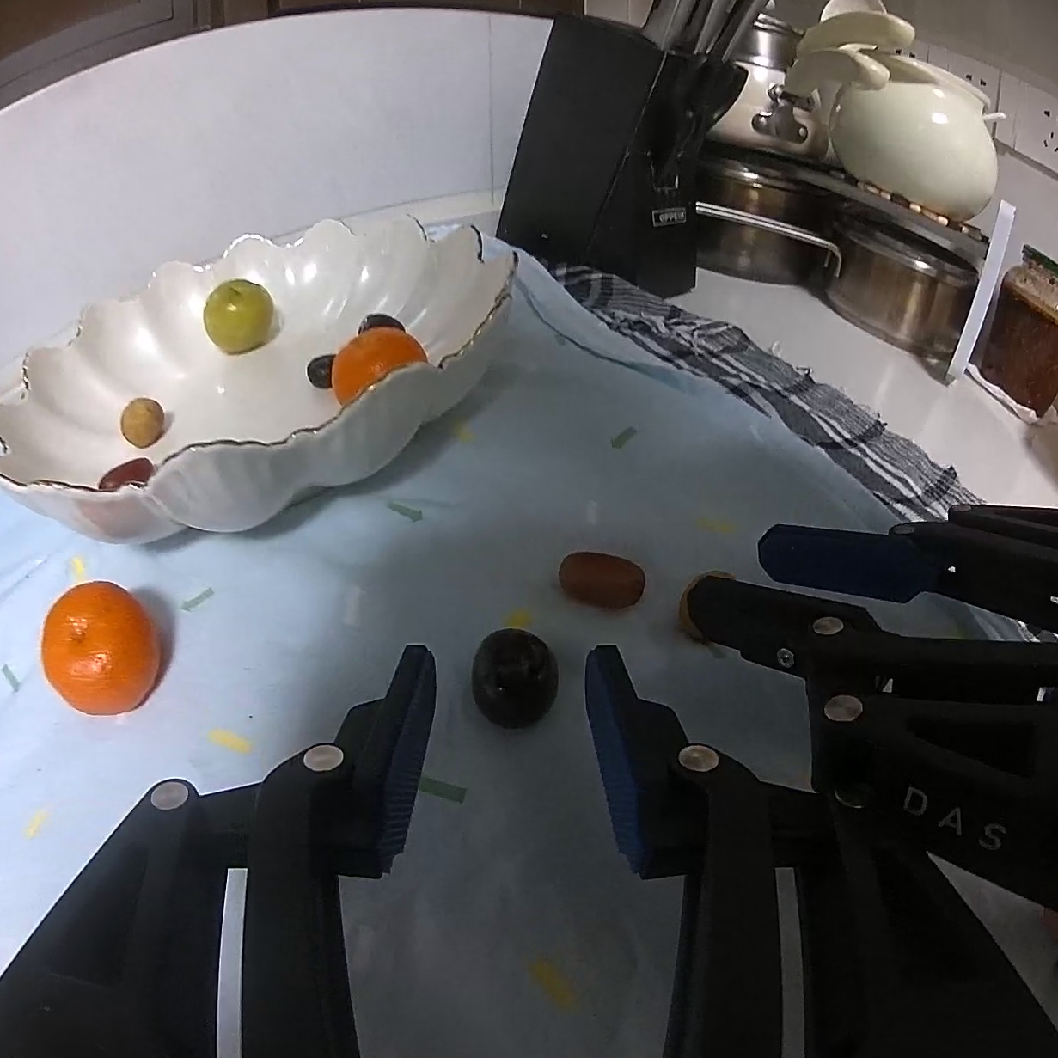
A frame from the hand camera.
Q: Which side of the green fruit at pixel (237, 315) is the midpoint between the green fruit at pixel (237, 315) and the dark round fruit at pixel (516, 687), right or left?
A: right
Q: Rotate the picture so its left edge becomes the top. Is the reddish-brown oblong fruit at pixel (600, 579) now above or below the mandarin at pixel (102, 659)?
A: below
Q: If a pan meant to centre the green fruit at pixel (237, 315) went the wrong way, which edge of the view would the green fruit at pixel (237, 315) drift toward, right or left?
A: left
